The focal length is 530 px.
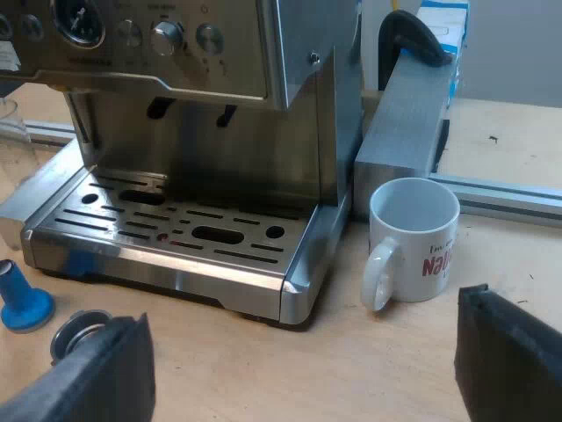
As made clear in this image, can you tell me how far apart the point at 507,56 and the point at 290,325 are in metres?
0.723

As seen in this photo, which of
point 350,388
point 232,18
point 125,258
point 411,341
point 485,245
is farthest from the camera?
point 485,245

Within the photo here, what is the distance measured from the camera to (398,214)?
0.545 m

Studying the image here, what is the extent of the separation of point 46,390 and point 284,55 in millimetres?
315

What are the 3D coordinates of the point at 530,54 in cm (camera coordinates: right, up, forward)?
(43.0, 29.6, 96.2)

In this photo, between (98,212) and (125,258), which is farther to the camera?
(98,212)

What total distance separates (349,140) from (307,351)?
227mm

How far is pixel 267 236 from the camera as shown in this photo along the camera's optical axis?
539mm

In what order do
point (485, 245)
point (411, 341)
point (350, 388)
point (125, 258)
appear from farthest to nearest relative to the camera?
point (485, 245) > point (125, 258) > point (411, 341) > point (350, 388)

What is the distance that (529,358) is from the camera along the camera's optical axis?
0.083m

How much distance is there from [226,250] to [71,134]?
0.381m

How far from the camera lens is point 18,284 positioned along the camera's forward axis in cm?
51.7

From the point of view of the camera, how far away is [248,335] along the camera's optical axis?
51.4 centimetres

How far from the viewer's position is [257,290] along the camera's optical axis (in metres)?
0.494

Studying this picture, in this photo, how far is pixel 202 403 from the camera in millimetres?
465

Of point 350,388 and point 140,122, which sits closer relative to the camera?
point 350,388

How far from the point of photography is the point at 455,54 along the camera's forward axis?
2.529 feet

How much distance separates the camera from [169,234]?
0.548 meters

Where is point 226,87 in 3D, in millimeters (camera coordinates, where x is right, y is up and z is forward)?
(-45, 95, 382)

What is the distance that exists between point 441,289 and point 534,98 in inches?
24.23

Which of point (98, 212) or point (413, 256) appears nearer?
point (413, 256)

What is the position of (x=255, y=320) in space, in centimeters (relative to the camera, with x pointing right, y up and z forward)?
(-3.3, -9.8, 52.8)

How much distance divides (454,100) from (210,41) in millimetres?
548
